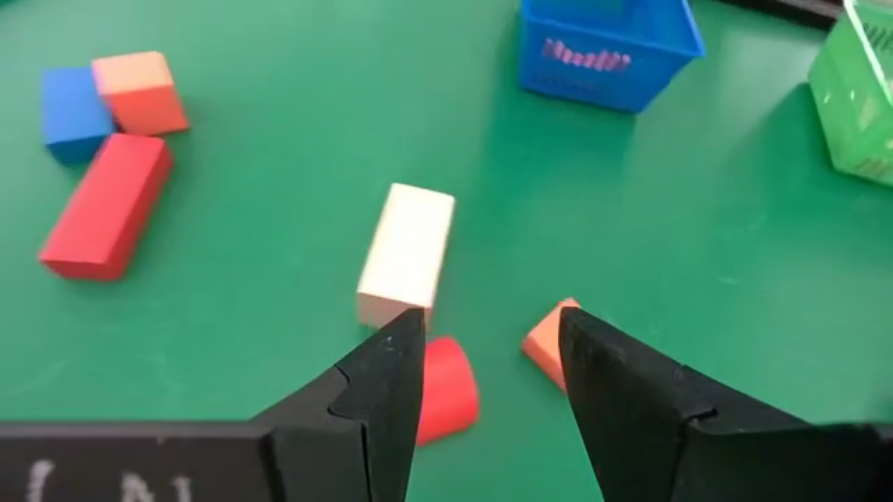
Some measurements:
1. How far to the side of the end effector does the small red block @ (91, 241) lie?
Left 0.162 meters
2. Operator question: how far should I jog the arm left/right and up/down to center on the salmon-pink block @ (134, 81)?
Left 0.170 meters; up 0.061 meters
3. Along the tool's pointing axis, how far past the tip is the salmon-pink block @ (134, 81)?
0.144 meters
4. How much left-right adjustment before the fingers are lined up with the blue bar block @ (78, 124)?
Left 0.199 meters
5. If we only count the gripper's forward direction, how far is the blue bar block @ (78, 124) from the fingertips?
0.138 meters
6. In the direction the gripper is pointing, how far off is the small red block @ (91, 241)?
0.082 meters
